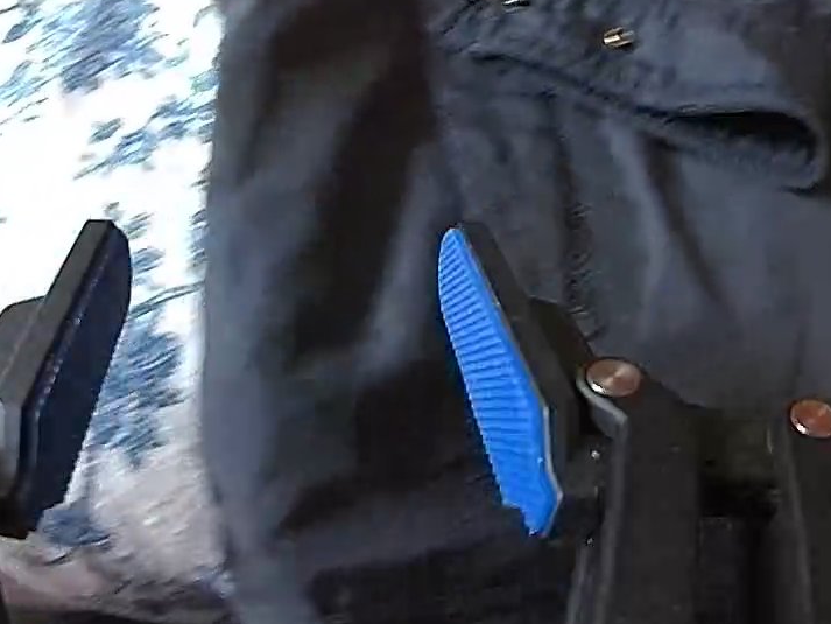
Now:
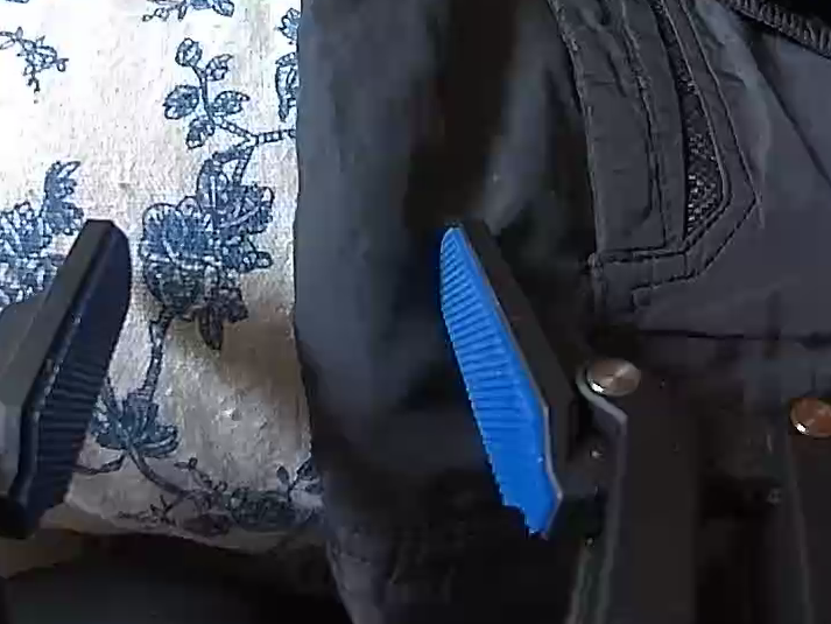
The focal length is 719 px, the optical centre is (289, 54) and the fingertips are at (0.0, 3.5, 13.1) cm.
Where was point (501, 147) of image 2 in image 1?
[384, 302]
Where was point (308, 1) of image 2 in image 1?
[213, 170]
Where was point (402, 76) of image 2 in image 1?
[290, 246]
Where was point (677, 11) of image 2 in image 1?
[579, 136]
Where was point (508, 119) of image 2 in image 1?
[393, 271]
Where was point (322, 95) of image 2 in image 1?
[221, 260]
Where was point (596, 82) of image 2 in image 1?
[485, 224]
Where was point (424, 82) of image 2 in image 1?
[310, 251]
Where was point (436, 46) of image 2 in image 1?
[323, 216]
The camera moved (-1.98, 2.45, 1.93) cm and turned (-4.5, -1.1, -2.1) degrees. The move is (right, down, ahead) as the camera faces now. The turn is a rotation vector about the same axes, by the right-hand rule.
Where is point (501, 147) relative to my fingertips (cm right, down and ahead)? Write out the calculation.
Same point in image 1: (384, 302)
Lens distortion: small
Corrected for the turn = (384, 302) rotated by (4.5, 1.1, 2.1) degrees = (388, 244)
Disparity in x = 388 - 501 = -113 px
Pixels from centre = 388 - 289 = 99 px
Depth = (focal length * move right - pixels from centre * move ahead) / disparity = (719 * (-1.98) - 99 * 1.93) / (-113) = (-1423.62 - 191.07) / (-113) = -1614.69 / (-113) = 14.3 cm
Right of the camera = (x - centre x) * depth / focal length = (501 - 289) * 14.3 / 719 = 4.2 cm
Down from the camera = (y - centre y) * depth / focal length = (147 - 54) * 14.3 / 719 = 1.8 cm
Offset = (right, down, depth) - fingertips = (4.2, 1.8, 14.3) - (0.0, 3.5, 13.1) = (4.2, -1.7, 1.2) cm
If I closed now, would that point be between the fingertips? maybe
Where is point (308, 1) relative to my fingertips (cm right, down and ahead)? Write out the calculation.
Same point in image 1: (213, 170)
Lens distortion: small
Corrected for the turn = (213, 170) rotated by (4.5, 1.1, 2.1) degrees = (224, 110)
Disparity in y = 110 - 1 = 109 px
Pixels from centre = 110 - 54 = 56 px
Depth = (focal length * move down - pixels from centre * move ahead) / disparity = (719 * 2.45 - 56 * 1.93) / 109 = (1761.55 - 108.08) / 109 = 1653.47 / 109 = 15.2 cm
Right of the camera = (x - centre x) * depth / focal length = (308 - 289) * 15.2 / 719 = 0.4 cm
Down from the camera = (y - centre y) * depth / focal length = (1 - 54) * 15.2 / 719 = -1.1 cm
Offset = (right, down, depth) - fingertips = (0.4, -1.1, 15.2) - (0.0, 3.5, 13.1) = (0.4, -4.6, 2.1) cm
If I closed now, would that point be between the fingertips? no
